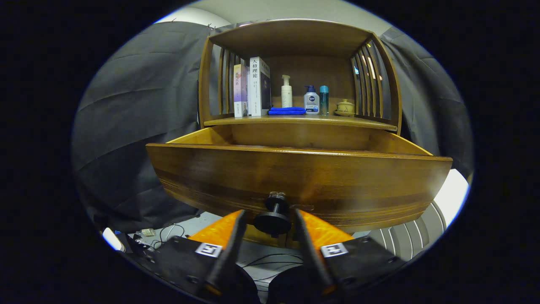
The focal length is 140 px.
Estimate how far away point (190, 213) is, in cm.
96.9
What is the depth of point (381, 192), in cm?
12.3
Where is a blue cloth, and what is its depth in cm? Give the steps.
Pixel: (287, 111)
Endpoints: (268, 111), (306, 111)
Size in the image = 306 - 268 = 38 px
Physical size ≈ 13.4 cm
Depth = focal length · physical size / size in the image = 140 · 13.4 / 38 = 49.4 cm
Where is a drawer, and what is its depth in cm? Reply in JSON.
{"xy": [295, 181], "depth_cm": 14.1}
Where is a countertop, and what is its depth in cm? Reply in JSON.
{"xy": [253, 121], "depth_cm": 32.1}
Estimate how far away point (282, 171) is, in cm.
13.8
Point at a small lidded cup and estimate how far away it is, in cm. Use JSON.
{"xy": [345, 107], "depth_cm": 46.3}
